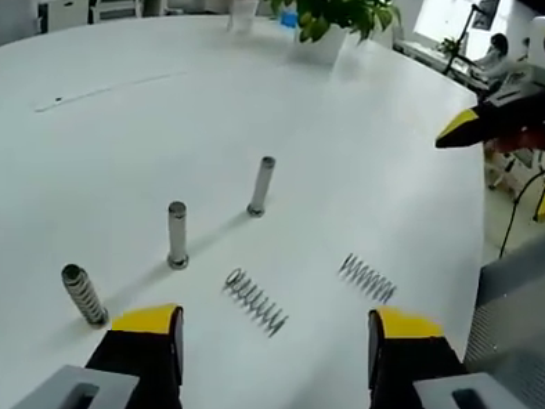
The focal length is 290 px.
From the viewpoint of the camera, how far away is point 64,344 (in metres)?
0.139

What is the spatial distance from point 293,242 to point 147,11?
3.239 metres

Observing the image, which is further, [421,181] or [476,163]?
[476,163]

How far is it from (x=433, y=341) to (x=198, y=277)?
16.9 centimetres

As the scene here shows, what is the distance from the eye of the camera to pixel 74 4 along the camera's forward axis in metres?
1.687

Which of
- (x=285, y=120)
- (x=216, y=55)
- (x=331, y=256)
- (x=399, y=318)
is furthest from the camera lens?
(x=216, y=55)

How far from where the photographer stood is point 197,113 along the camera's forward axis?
384mm

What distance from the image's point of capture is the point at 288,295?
21.5 centimetres

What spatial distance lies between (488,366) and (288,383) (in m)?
0.215

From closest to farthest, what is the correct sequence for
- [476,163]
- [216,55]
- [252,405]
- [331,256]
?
[252,405]
[331,256]
[476,163]
[216,55]

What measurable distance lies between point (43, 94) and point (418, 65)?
171.3 cm

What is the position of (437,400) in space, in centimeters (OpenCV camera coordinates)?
(3.9, 4.9, 5.1)

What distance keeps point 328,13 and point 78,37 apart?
699mm

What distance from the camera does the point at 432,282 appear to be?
24.9cm

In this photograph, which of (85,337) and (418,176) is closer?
(85,337)

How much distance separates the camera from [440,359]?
2.71 inches

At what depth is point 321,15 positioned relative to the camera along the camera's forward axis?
2.028 feet

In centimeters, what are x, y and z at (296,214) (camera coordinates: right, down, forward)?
(2.3, 1.0, 28.1)

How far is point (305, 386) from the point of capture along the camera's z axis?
0.164m

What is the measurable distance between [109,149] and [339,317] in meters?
0.285

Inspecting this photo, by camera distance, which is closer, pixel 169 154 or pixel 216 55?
pixel 169 154

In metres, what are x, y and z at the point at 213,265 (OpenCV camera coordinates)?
(-0.045, 0.048, 0.219)

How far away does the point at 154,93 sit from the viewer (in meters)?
0.409
